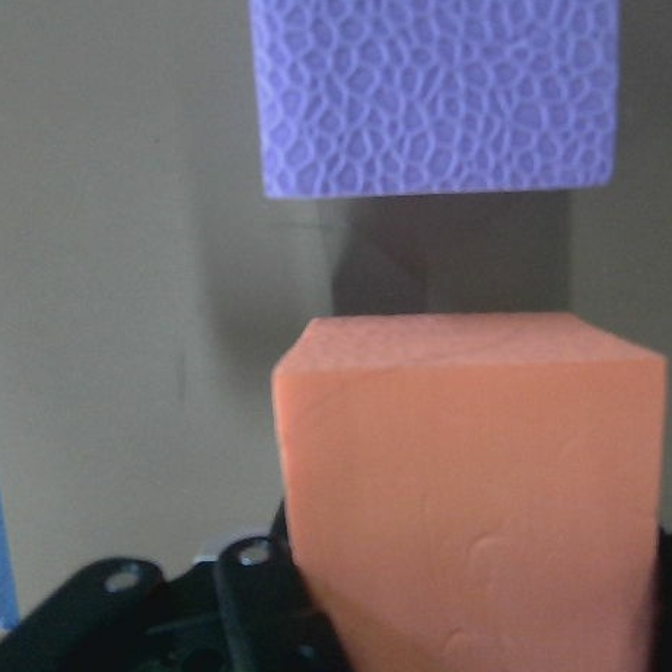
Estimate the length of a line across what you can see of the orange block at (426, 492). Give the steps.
True size ≈ 5.7 cm
Endpoints: (286, 492), (658, 492)
Apparent size = 658 − 286 = 372 px
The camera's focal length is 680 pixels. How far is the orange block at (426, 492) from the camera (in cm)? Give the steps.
Distance from the camera = focal length × true size / apparent size = 680 × 5.7 / 372 = 10.4 cm
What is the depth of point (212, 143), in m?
0.172
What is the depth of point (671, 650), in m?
0.078
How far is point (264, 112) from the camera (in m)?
0.112
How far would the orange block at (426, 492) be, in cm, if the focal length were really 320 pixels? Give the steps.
Distance from the camera = focal length × true size / apparent size = 320 × 5.7 / 372 = 4.9 cm
